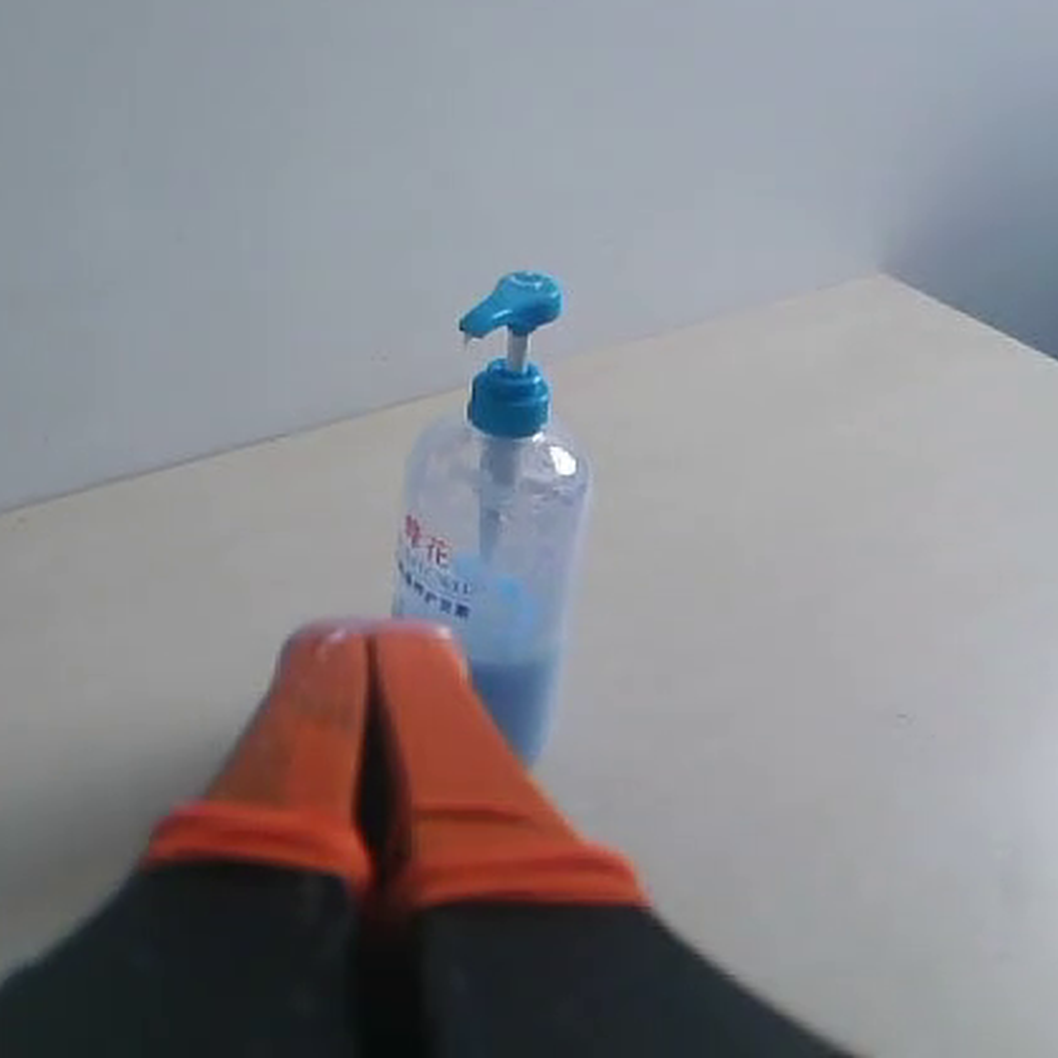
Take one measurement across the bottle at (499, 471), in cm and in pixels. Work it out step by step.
True span ≈ 18.1 cm
Opposite edges: (467, 661), (534, 273)
Span in pixels = sqrt((534 - 467)^2 + (661 - 273)^2) = 394 px
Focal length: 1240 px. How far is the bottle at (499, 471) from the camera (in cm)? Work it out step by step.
Distance = focal length * true span / span in pixels = 1240 * 18.1 / 394 = 57.0 cm
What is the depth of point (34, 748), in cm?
62.4
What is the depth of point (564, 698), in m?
0.66
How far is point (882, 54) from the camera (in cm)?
95.9
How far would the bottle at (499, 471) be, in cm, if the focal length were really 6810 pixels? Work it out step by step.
Distance = focal length * true span / span in pixels = 6810 * 18.1 / 394 = 312.8 cm
